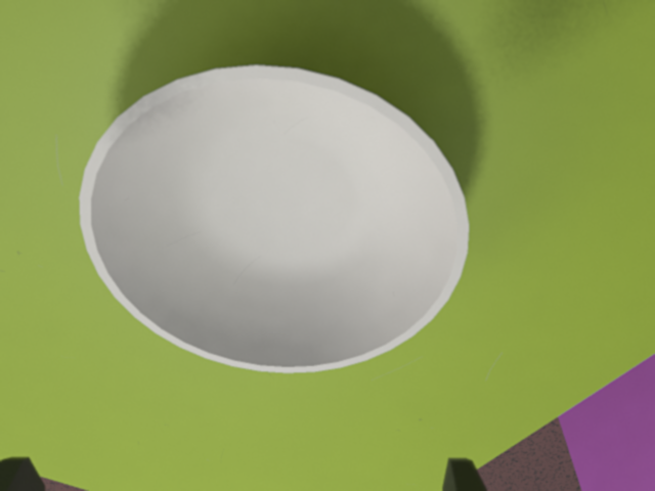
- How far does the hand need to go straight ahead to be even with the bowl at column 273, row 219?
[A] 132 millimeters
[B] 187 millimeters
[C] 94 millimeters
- C
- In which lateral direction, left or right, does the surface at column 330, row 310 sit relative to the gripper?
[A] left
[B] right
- B
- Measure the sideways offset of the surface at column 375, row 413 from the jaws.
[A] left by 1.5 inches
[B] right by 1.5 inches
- B
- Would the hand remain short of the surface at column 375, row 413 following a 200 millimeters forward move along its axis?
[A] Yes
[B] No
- B
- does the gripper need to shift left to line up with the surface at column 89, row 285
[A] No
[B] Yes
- B
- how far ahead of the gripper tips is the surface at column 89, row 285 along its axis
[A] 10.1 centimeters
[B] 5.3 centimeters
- A
